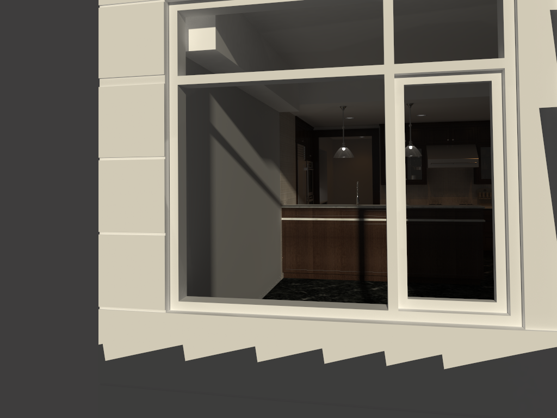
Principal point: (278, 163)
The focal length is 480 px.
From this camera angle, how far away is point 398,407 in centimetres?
300

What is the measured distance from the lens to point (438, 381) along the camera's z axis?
9.72ft

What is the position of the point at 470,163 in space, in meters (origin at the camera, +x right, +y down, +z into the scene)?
(3.67, -0.01, 9.16)

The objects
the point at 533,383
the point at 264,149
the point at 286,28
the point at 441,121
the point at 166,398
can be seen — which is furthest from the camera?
the point at 441,121

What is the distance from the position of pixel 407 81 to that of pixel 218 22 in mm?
1512

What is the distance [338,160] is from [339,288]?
762cm

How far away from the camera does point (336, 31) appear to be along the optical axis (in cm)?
489

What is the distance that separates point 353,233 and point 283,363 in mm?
3983

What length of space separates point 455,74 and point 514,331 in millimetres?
1632

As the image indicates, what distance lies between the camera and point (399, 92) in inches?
126

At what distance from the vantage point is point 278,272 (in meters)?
6.92

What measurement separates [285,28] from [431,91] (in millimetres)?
2842

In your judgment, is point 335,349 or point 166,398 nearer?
point 335,349

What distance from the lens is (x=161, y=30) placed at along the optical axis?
339 centimetres

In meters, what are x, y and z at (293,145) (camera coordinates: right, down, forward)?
(0.26, -0.31, 8.20)

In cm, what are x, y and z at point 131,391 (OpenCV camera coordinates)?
(-103, 160, 337)

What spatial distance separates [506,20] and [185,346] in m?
3.00

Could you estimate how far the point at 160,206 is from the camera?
3362mm

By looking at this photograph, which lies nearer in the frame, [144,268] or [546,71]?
[546,71]

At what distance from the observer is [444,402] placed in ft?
9.69

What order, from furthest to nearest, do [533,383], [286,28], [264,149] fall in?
[264,149], [286,28], [533,383]

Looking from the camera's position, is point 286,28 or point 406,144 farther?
point 406,144

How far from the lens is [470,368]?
9.61 ft
